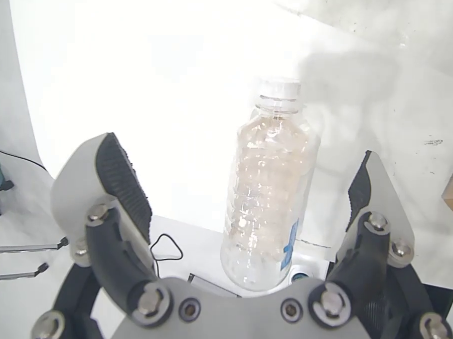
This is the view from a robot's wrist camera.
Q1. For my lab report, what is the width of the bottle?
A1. 6.3 centimeters

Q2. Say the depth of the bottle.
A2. 18.2 centimeters

